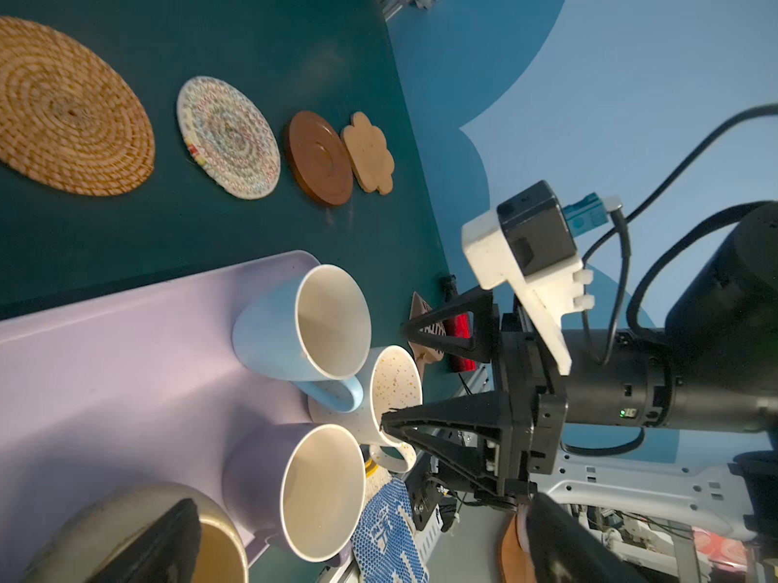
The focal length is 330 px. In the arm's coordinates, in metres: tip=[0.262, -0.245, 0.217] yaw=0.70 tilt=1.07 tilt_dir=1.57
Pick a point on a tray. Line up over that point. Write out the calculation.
Tray: pixel (59, 405)
Going straight down, the gripper lands at: (130, 459)
Gap right in the picture ≈ -0.042 m
Gap up in the picture ≈ 0.032 m
Picture right, in the arm's axes = (cos(yaw), sin(yaw)) = (cos(0.70), sin(0.70)) = (0.765, 0.644)
Picture up, in the arm's axes = (-sin(yaw), cos(yaw)) = (-0.644, 0.765)
Move = gap right × picture right + gap up × picture up = -0.042 × (0.765, 0.644) + 0.032 × (-0.644, 0.765) = (-0.053, -0.003) m
New position = tip + move = (0.262, -0.245) + (-0.053, -0.003) = (0.209, -0.248) m
Length of the move = √((-0.053)² + (-0.003)²) = 0.053 m
Lined up already (within 0.02 m)? 0.053 ≥ 0.02, so no
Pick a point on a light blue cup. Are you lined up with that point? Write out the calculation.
Light blue cup: pixel (298, 355)
Going straight down, the gripper lands at: (130, 459)
Gap right in the picture ≈ 0.063 m
Gap up in the picture ≈ 0.062 m
Picture right, in the arm's axes = (cos(yaw), sin(yaw)) = (cos(0.70), sin(0.70)) = (0.765, 0.644)
Picture up, in the arm's axes = (-sin(yaw), cos(yaw)) = (-0.644, 0.765)
Move = gap right × picture right + gap up × picture up = 0.063 × (0.765, 0.644) + 0.062 × (-0.644, 0.765) = (0.008, 0.088) m
New position = tip + move = (0.262, -0.245) + (0.008, 0.088) = (0.270, -0.157) m
Length of the move = √(0.008² + 0.088²) = 0.088 m
Lined up (within 0.02 m)? 0.088 ≥ 0.02, so no
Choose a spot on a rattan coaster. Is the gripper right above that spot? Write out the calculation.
Rattan coaster: pixel (39, 100)
Going straight down, the gripper lands at: (130, 459)
Gap right in the picture ≈ -0.084 m
Gap up in the picture ≈ 0.209 m
Picture right, in the arm's axes = (cos(yaw), sin(yaw)) = (cos(0.70), sin(0.70)) = (0.765, 0.644)
Picture up, in the arm's axes = (-sin(yaw), cos(yaw)) = (-0.644, 0.765)
Move = gap right × picture right + gap up × picture up = -0.084 × (0.765, 0.644) + 0.209 × (-0.644, 0.765) = (-0.199, 0.106) m
New position = tip + move = (0.262, -0.245) + (-0.199, 0.106) = (0.063, -0.139) m
Length of the move = √((-0.199)² + 0.106²) = 0.225 m
Lined up (within 0.02 m)? 0.225 ≥ 0.02, so no
